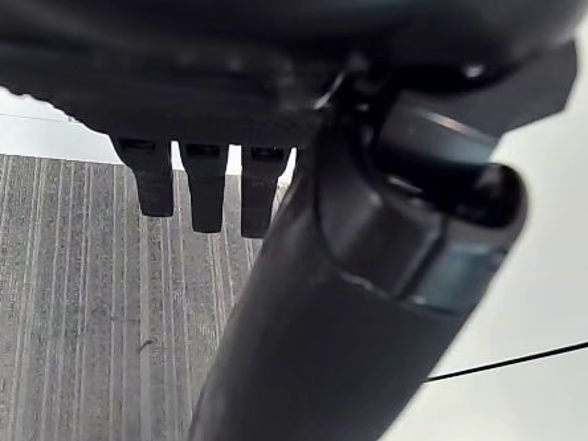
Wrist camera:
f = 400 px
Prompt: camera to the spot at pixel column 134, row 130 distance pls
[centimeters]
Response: Estimated at 8 cm.

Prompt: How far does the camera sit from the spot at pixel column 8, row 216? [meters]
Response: Close to 0.59 m.

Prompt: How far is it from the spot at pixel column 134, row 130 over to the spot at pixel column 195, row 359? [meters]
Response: Looks like 0.59 m.

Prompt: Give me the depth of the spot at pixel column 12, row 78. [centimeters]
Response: The depth is 6 cm.

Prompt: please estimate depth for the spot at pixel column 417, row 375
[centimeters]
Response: Around 7 cm.

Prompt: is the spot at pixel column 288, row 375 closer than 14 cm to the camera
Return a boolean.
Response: True

